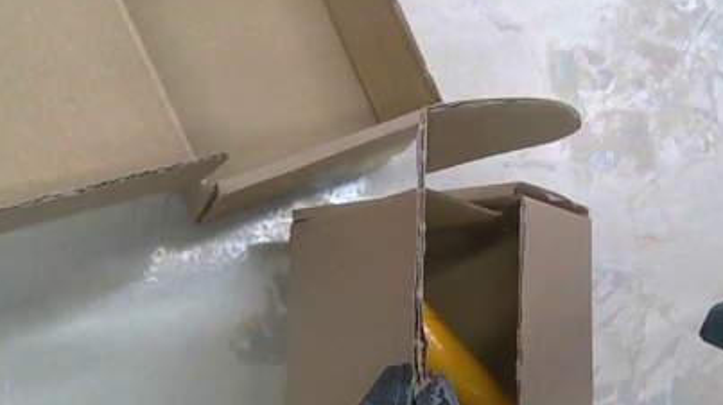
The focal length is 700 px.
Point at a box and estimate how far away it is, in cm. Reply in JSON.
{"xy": [499, 257], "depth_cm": 25.5}
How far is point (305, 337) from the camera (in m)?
0.24
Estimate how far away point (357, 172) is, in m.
0.33
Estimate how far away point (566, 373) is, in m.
0.24
